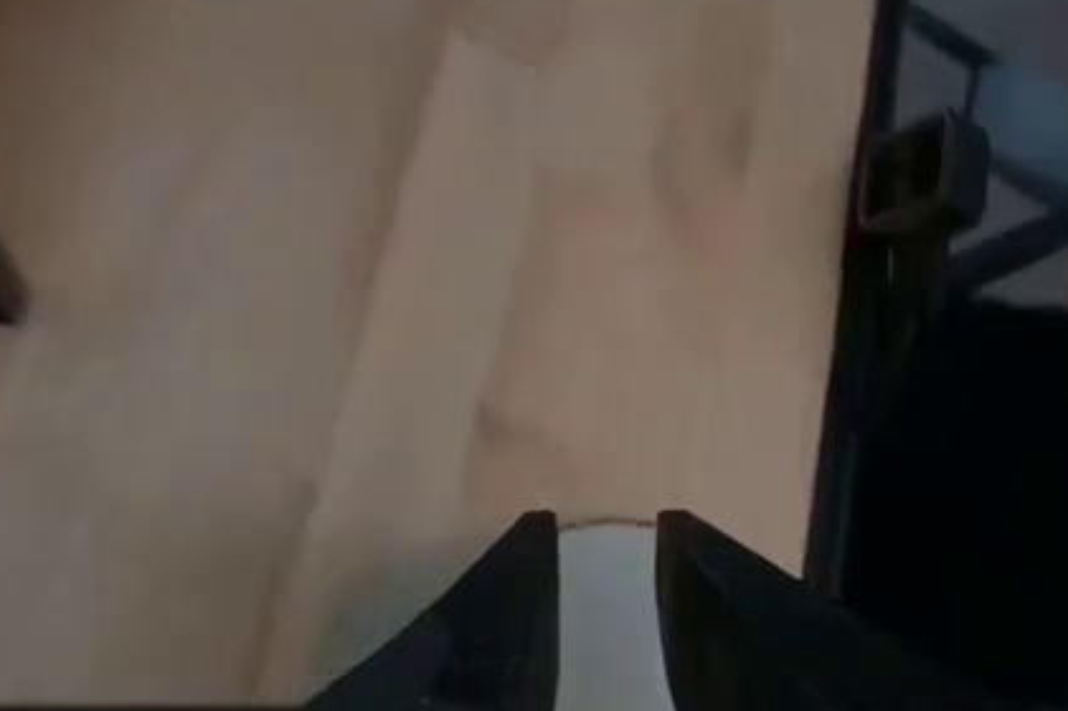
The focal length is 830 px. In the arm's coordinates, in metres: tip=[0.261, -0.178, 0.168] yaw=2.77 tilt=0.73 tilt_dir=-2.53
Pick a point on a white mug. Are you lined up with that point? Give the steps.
White mug: pixel (602, 631)
Going straight down, the gripper lands at: (336, 583)
Error right in the picture: about 0.027 m
Error up in the picture: about -0.011 m
Picture right, in the arm's axes = (cos(yaw), sin(yaw)) = (cos(2.77), sin(2.77)) = (-0.932, 0.363)
Picture up, in the arm's axes = (-sin(yaw), cos(yaw)) = (-0.363, -0.932)
Move = error right * picture right + error up * picture up = 0.027 * (-0.932, 0.363) + (-0.011) * (-0.363, -0.932) = (-0.021, 0.020) m
Target = tip + move = (0.261, -0.178) + (-0.021, 0.020) = (0.240, -0.158) m
Length of the move = sqrt((-0.021)^2 + 0.020^2) = 0.029 m
Lined up (within 0.02 m)? 0.029 >= 0.02, so no
